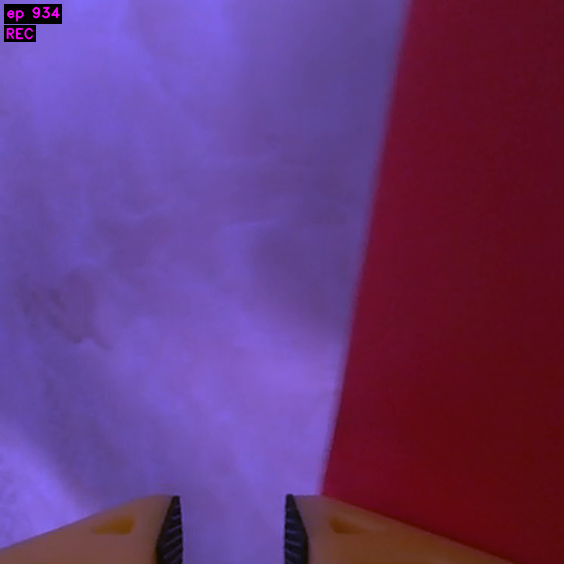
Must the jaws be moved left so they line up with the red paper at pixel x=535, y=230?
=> no
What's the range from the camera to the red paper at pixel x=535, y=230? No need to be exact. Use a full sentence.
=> The camera sees the red paper at pixel x=535, y=230 at a depth of 7 centimetres.
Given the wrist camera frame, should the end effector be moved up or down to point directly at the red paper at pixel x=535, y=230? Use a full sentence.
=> Going by the hand-eye camera, the hand must shift toward the red paper at pixel x=535, y=230 up.
